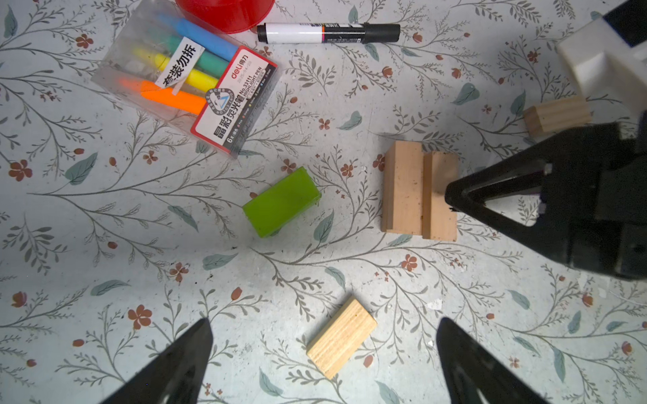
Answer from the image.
What direction, left or right, puts the gripper in line with the lime-green block?
left
Is the highlighter packet still farther away than 10 cm along the line the tool tip is pointing?
yes
For alignment with the highlighter packet, is a rightward move of the end effector required?
no
How far ahead of the fingertips is the lime-green block, measured along the gripper's pointing direction?
11 cm
